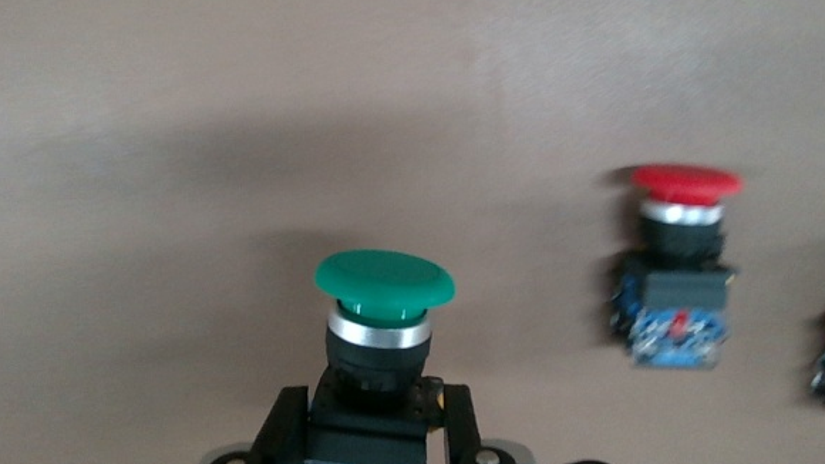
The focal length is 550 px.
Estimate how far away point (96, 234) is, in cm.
24.1
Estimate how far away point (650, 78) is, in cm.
22.3
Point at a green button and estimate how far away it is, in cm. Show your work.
Pixel: (386, 286)
Endpoints: (320, 288), (454, 288)
Size in the image = 454 - 320 = 134 px
True size: about 3.7 cm
Depth = focal length * true size / size in the image = 550 * 3.7 / 134 = 15.2 cm
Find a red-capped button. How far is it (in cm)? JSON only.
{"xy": [683, 184], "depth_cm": 20.2}
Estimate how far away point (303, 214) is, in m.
0.237
